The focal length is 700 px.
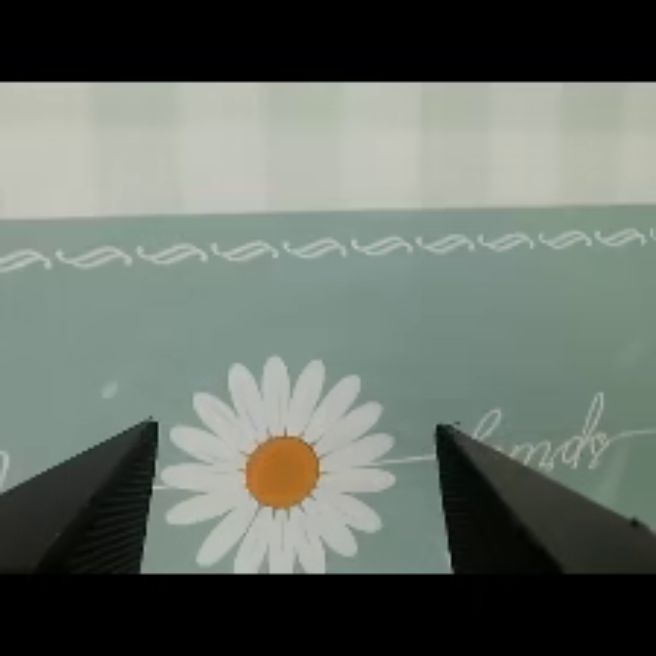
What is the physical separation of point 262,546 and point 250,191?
0.177m

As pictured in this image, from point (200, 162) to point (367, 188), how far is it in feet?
0.275

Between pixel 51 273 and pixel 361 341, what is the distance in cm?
15.3

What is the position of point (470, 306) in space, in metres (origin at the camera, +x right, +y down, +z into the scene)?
(0.087, -0.018, 0.373)

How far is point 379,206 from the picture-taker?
355 mm

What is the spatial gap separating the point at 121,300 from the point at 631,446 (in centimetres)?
29.6

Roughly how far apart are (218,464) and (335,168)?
0.157m

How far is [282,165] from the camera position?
34.1 cm

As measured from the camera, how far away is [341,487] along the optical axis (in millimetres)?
363

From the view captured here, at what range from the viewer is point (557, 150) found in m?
0.378

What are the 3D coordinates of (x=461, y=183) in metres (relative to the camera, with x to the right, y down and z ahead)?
(0.081, -0.081, 0.365)

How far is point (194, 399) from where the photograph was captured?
0.341 m

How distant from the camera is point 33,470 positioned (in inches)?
12.76

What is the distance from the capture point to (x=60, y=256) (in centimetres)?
31.9

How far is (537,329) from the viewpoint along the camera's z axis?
1.262ft

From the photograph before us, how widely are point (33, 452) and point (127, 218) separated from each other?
0.116 metres

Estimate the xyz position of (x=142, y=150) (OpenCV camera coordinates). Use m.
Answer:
(-0.075, -0.087, 0.324)

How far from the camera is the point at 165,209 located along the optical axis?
0.329 metres
